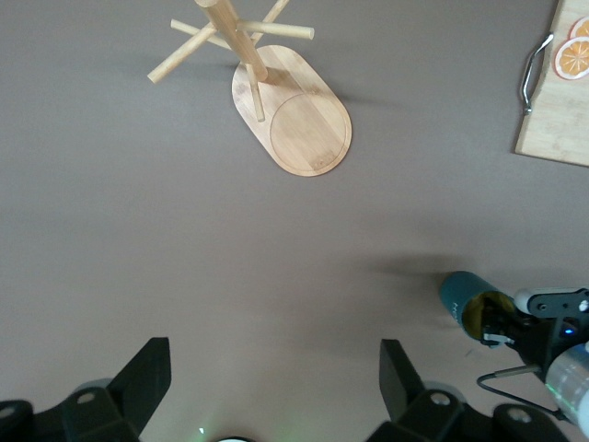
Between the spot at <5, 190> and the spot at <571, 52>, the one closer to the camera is the spot at <571, 52>.
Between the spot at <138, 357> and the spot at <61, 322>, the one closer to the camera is the spot at <138, 357>.
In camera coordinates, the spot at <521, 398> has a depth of 64 cm.
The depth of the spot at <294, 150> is 57 cm.
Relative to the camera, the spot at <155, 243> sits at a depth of 62 cm.
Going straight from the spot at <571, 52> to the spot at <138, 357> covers 67 cm.
